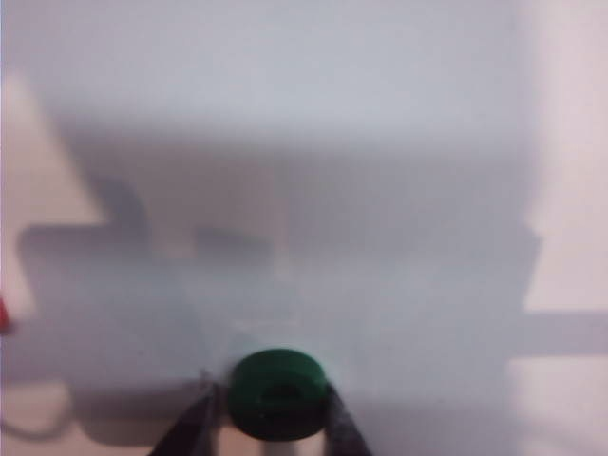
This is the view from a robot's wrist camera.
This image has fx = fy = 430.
What depth would a depth sensor at the camera report for the surface at (255, 248)?
1: 18 mm
2: 83 mm
3: 39 mm
4: 178 mm
2: 83 mm
Distance from the surface at (347, 36) to the surface at (224, 404)?
1: 83 mm
2: 129 mm
1: 83 mm
Depth to the surface at (466, 242), please.
1: 44 mm
2: 163 mm
3: 84 mm
3: 84 mm
How much farther from the camera is the surface at (224, 404) than the surface at (347, 36)?
1: 70 mm
2: 35 mm
3: 18 mm
4: 137 mm
2: 35 mm
Estimate depth: the surface at (440, 267).
1: 87 mm
2: 49 mm
1: 87 mm
distance camera the surface at (334, 239)
1: 219 mm
2: 83 mm
3: 51 mm
4: 135 mm
2: 83 mm
Let me know the depth of the surface at (161, 293).
1: 19 mm
2: 40 mm
3: 87 mm
3: 87 mm
